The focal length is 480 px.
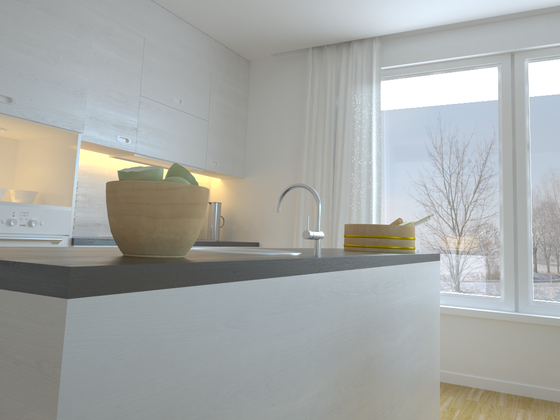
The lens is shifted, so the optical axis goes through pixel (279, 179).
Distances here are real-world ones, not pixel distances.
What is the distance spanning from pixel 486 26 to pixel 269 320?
136 inches

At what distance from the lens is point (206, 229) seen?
4.73 m

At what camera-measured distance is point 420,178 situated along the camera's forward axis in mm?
3909

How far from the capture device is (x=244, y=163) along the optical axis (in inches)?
182

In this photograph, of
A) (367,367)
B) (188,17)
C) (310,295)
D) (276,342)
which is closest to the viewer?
(276,342)

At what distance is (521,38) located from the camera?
3588 millimetres

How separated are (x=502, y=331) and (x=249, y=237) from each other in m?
2.22

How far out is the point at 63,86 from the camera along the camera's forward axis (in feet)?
8.77

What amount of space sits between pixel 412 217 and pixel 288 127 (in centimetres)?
138

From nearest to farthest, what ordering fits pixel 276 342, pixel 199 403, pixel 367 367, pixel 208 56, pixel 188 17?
pixel 199 403, pixel 276 342, pixel 367 367, pixel 188 17, pixel 208 56

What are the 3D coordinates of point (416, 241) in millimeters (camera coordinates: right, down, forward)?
(1093, 494, 3861)

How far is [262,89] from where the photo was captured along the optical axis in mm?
4647

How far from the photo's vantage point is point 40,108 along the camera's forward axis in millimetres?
2550

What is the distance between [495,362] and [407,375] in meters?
1.75

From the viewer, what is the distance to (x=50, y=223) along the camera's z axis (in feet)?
8.55

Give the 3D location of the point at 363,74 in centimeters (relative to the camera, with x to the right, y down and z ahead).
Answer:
(70, -88, 408)

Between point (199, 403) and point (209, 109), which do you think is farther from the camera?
point (209, 109)

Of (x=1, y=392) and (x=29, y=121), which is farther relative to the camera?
(x=29, y=121)

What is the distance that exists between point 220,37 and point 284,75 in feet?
2.33

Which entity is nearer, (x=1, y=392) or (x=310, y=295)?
(x=1, y=392)

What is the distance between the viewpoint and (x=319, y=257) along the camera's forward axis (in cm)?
127

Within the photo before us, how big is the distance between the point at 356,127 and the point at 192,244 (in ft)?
10.6

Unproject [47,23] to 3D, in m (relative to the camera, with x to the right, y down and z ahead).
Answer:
(-1.25, -0.84, 2.60)
